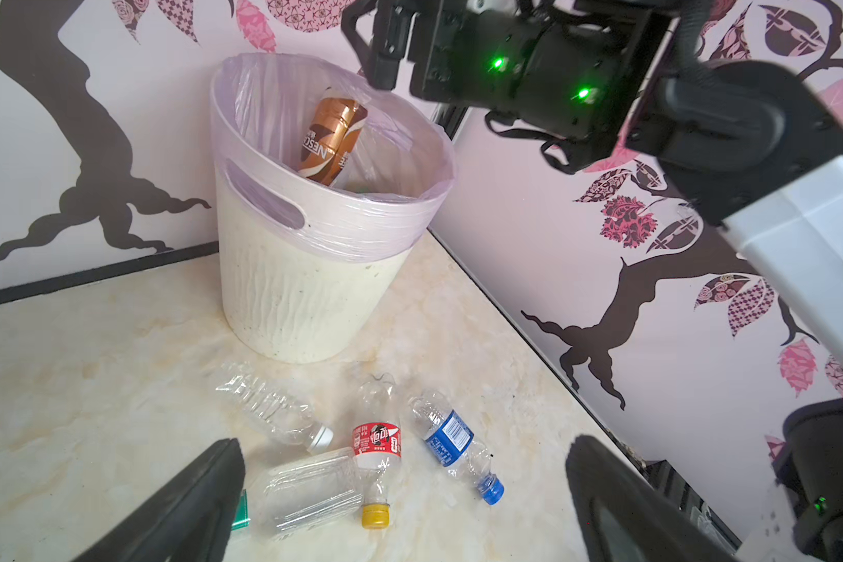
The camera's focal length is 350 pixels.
Operator: The cream ribbed bin at [303, 294] stays where it is. Does the yellow cap at [376, 517] need to move up or down in the image to get there?
Robot: up
Operator: Horizontally, is the yellow cap at [376, 517] to the left or right of the gripper in the frame?
Robot: left
Operator: Is the cream ribbed bin at [303, 294] positioned on the left of my jaws?
Robot: yes
Operator: Will moving the gripper forward by 10 in undershoot the yellow cap at [376, 517] at the fingertips?
Robot: no
